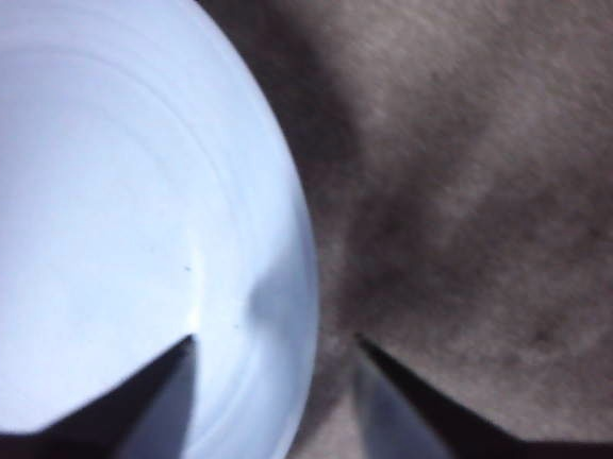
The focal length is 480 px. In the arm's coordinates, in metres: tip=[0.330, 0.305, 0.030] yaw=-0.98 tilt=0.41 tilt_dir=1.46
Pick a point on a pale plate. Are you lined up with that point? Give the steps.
Pale plate: pixel (121, 215)
Going straight down, the gripper lands at: (280, 345)
Error right in the image: about -0.057 m
Error up in the image: about 0.035 m
Image right, in the arm's axes = (cos(yaw), sin(yaw)) = (cos(-0.98), sin(-0.98)) = (0.557, -0.830)
Image up, in the arm's axes = (-sin(yaw), cos(yaw)) = (0.830, 0.557)
Move = error right * image right + error up * image up = -0.057 * (0.557, -0.830) + 0.035 * (0.830, 0.557) = (-0.003, 0.067) m
Target = tip + move = (0.330, 0.305) + (-0.003, 0.067) = (0.327, 0.372) m
Distance to move = sqrt((-0.003)^2 + 0.067^2) = 0.067 m
Lined up (within 0.02 m)? 0.067 >= 0.02, so no
